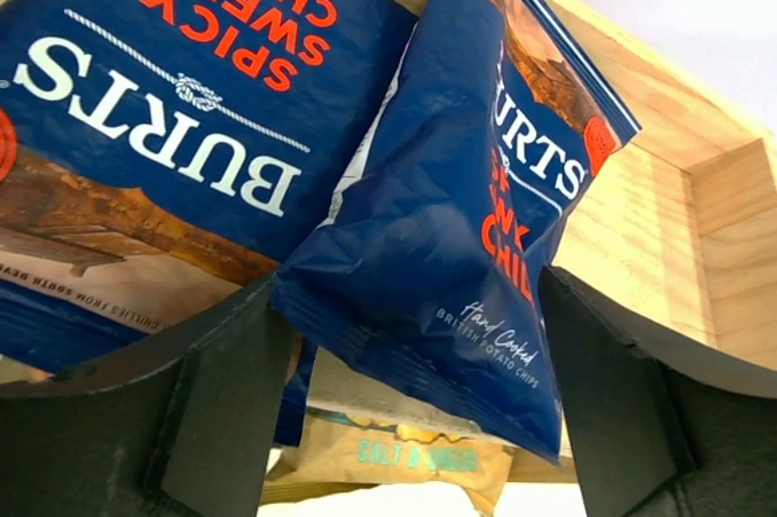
the yellow bag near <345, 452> lateral offset from the fingertips: 5.0 centimetres left
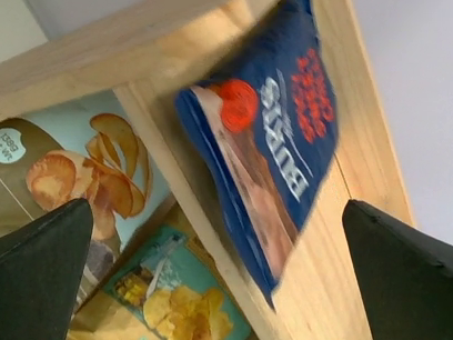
the bag near <163, 320> lateral offset from the fingertips: 5.6 centimetres left
